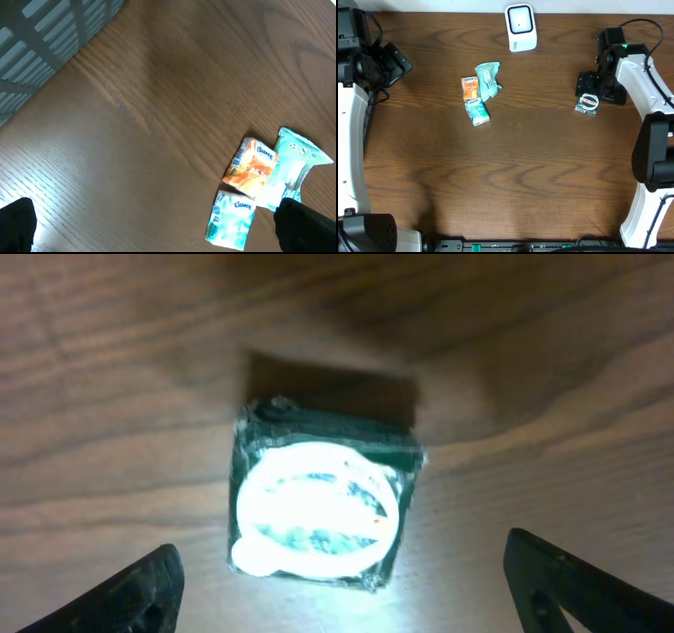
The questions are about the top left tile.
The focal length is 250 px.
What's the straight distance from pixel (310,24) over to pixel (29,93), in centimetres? That's roughly 42.2 cm.
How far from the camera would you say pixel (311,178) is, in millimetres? I'd estimate 412 mm.
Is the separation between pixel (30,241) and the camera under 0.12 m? yes
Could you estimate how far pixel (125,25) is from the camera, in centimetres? Roughly 33.4 cm from the viewpoint.
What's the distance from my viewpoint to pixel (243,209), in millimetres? Maybe 348 mm.
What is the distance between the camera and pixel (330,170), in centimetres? 42.0 cm from the camera.
